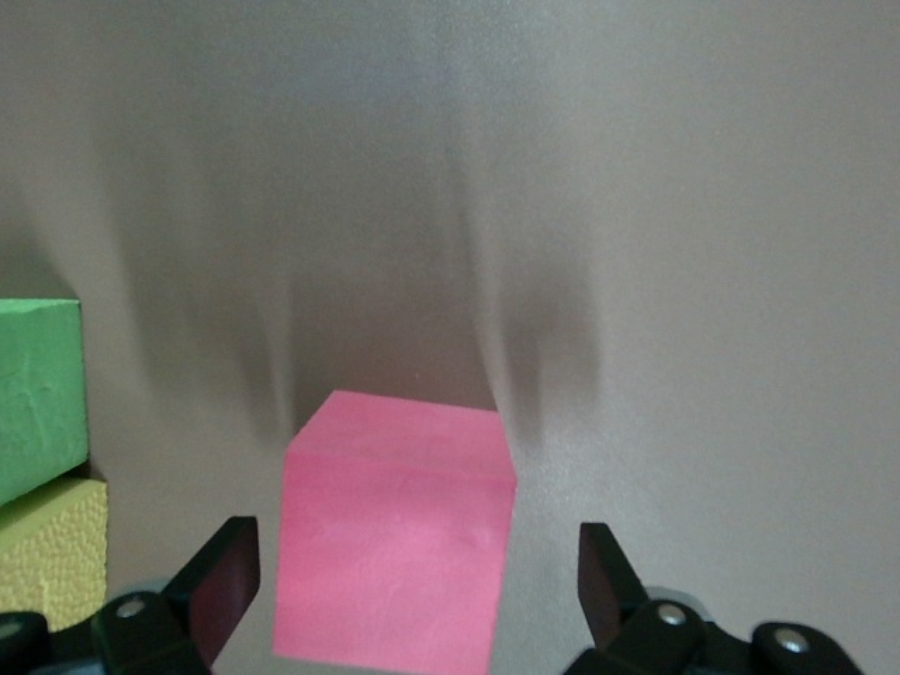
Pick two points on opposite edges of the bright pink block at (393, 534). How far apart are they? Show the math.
Real span ≈ 5.8 cm
Edge pixels: (282, 521), (507, 548)
Span in the image = √((507 − 282)² + (548 − 521)²) = 227 px
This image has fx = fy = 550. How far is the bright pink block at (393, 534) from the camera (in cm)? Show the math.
Depth = focal length × real span / span in the image = 550 × 5.8 / 227 = 14.1 cm
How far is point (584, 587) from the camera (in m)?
0.14
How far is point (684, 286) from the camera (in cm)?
18.5
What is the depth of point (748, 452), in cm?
19.5
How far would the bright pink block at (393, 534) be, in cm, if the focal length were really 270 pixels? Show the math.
Depth = focal length × real span / span in the image = 270 × 5.8 / 227 = 6.9 cm
